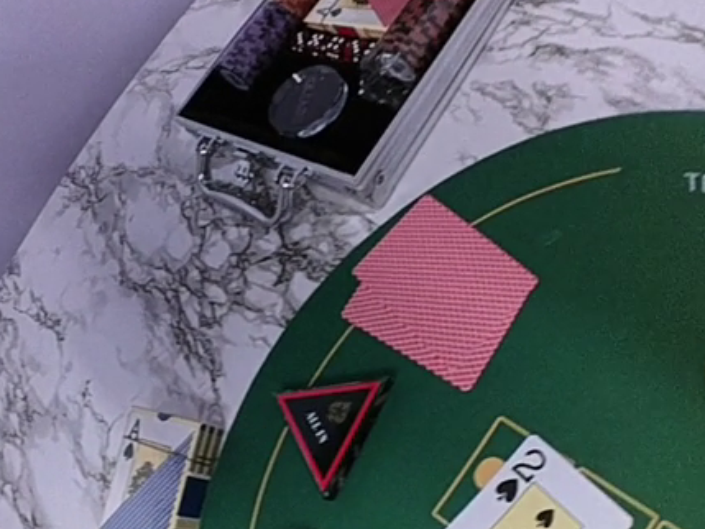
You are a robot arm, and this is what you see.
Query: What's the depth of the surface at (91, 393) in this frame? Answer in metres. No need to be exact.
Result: 0.39 metres
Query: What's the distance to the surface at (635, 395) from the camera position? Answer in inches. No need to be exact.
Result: 9 inches
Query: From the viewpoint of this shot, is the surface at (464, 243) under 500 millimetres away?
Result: yes
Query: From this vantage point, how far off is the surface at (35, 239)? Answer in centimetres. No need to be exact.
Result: 53 centimetres
